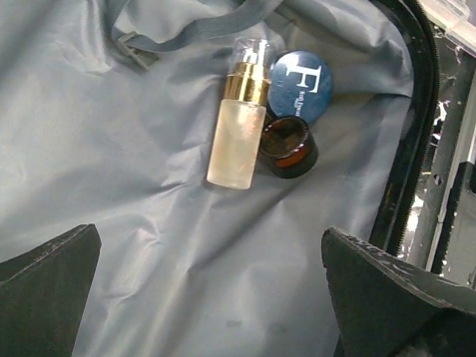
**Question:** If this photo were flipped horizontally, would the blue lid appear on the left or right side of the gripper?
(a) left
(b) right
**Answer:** a

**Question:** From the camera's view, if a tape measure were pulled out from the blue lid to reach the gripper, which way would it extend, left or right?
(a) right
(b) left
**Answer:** b

